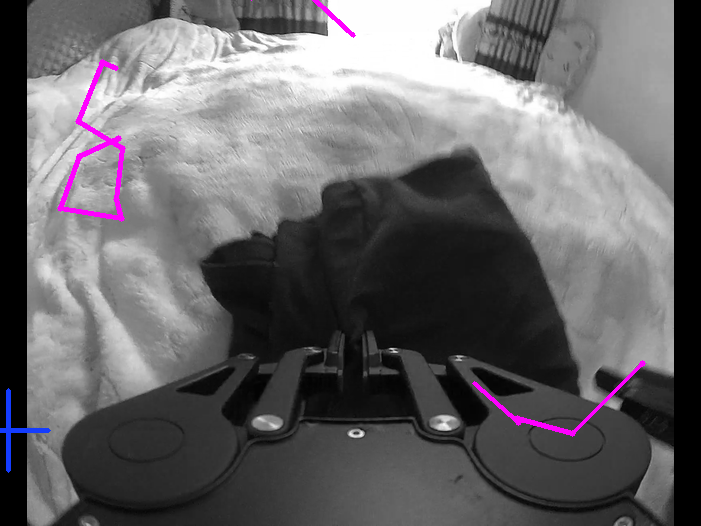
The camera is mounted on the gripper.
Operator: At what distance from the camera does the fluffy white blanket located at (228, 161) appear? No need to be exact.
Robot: 14 inches
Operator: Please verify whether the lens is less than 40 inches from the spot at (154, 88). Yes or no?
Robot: yes
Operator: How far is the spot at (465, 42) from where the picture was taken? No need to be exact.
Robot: 61 inches
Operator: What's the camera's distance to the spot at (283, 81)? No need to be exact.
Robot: 22 inches
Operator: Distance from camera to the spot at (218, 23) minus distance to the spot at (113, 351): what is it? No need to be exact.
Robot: 35 inches
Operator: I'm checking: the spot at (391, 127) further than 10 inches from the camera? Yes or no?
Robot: yes
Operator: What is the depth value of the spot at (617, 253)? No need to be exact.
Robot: 12 inches
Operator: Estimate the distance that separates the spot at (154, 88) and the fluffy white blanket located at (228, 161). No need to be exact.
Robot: 22 inches
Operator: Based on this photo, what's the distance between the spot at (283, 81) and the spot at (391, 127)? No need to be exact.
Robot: 12 inches
